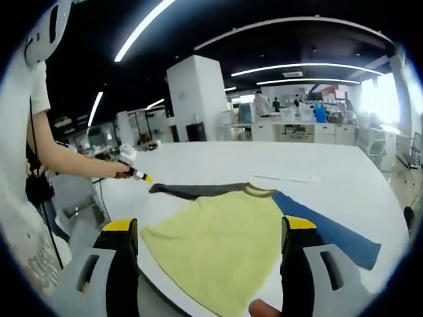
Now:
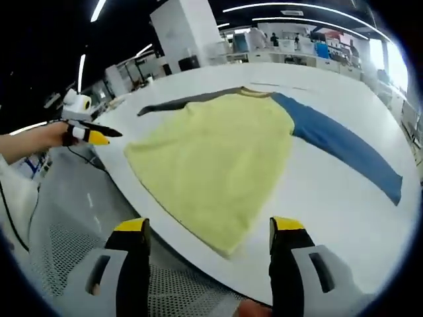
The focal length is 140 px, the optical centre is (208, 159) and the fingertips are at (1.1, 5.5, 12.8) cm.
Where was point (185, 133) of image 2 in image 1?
[198, 232]
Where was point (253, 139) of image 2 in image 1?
[253, 244]
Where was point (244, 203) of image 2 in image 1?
[243, 291]
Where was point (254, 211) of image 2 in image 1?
[250, 293]
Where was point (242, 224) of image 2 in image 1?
[241, 303]
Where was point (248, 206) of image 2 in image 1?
[246, 291]
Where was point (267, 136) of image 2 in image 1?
[264, 241]
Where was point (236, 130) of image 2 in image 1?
[241, 235]
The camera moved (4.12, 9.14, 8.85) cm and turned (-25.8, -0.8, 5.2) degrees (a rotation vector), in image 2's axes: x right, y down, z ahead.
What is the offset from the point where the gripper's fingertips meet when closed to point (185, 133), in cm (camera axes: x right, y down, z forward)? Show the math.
In image 1: (198, 232)
Lens distortion: too large to triangulate
Depth ≈ 32.3 cm
Right of the camera ≈ -5.5 cm
Down from the camera ≈ -6.0 cm
From the fingertips = (right, down, depth) - fingertips = (-5.5, -6.0, 32.3) - (1.1, 5.5, 12.8) = (-6.6, -11.5, 19.5) cm
Is that point where the fingertips would close? no
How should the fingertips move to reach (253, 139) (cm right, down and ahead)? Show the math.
In image 1: (253, 244)
Lens distortion: too large to triangulate
Depth ≈ 24.8 cm
Right of the camera ≈ 8.2 cm
Down from the camera ≈ -3.6 cm
From the fingertips = (right, down, depth) - fingertips = (8.2, -3.6, 24.8) - (1.1, 5.5, 12.8) = (7.1, -9.1, 12.0) cm
Is that point where the fingertips would close? no
